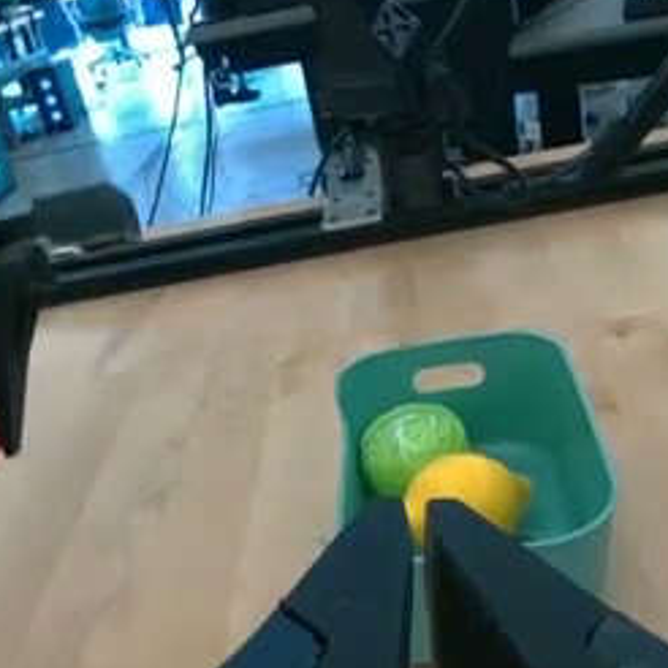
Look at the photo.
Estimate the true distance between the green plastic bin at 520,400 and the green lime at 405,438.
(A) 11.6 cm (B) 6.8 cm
(B)
